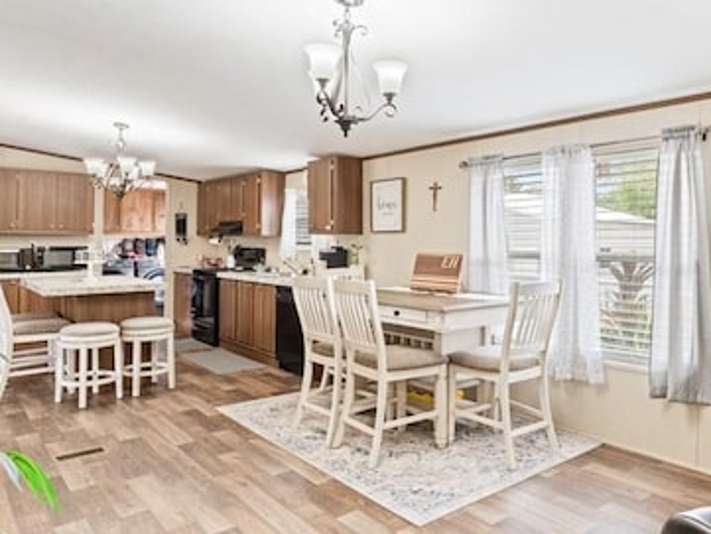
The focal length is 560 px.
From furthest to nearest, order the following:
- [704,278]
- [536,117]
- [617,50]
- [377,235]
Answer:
[377,235] → [536,117] → [704,278] → [617,50]

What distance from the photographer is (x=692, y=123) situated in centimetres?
304

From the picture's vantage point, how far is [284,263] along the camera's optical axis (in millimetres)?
6725

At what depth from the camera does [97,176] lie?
19.2 feet

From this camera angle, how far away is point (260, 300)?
6.25 m

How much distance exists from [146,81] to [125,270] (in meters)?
5.67

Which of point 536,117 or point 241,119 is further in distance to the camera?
point 241,119

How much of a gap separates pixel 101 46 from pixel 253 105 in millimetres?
1110

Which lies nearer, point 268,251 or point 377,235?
point 377,235

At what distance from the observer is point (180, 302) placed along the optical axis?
8.14m

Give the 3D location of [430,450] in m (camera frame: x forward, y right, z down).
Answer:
(3.57, 0.49, 1.14)

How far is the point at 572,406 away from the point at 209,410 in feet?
8.88

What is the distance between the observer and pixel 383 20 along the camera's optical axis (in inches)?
99.3

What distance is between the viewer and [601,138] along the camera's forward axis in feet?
11.6

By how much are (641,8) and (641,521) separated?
2326mm

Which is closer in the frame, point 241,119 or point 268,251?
point 241,119

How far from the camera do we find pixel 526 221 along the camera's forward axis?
4121 millimetres

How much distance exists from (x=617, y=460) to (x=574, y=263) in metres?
1.26

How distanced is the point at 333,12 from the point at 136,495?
2.60m

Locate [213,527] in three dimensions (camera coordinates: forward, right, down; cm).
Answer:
(275, -62, 118)

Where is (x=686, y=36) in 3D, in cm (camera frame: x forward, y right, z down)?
(230, 149, -104)

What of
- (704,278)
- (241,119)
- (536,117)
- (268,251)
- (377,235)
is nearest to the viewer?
(704,278)

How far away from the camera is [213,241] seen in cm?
832
